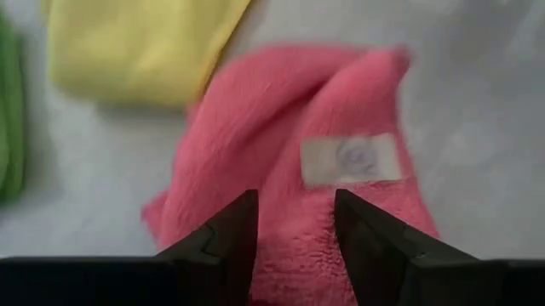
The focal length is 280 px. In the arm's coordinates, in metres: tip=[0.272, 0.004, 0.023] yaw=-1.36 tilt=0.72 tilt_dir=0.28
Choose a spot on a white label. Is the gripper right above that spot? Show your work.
White label: at (351, 159)
Spot straight below the gripper: (299, 206)
Offset right in the picture ≈ 0.023 m
Offset up in the picture ≈ 0.021 m
Picture right, in the arm's axes = (cos(yaw), sin(yaw)) = (cos(-1.36), sin(-1.36)) = (0.209, -0.978)
Picture up, in the arm's axes = (-sin(yaw), cos(yaw)) = (0.978, 0.209)
Move = offset right · picture right + offset up · picture up = 0.023 · (0.209, -0.978) + 0.021 · (0.978, 0.209) = (0.025, -0.018) m
Goal = tip + move = (0.272, 0.004) + (0.025, -0.018) = (0.297, -0.014) m
Length of the move = √(0.025² + (-0.018)²) = 0.031 m
Lined up (within 0.02 m)? 0.031 ≥ 0.02, so no
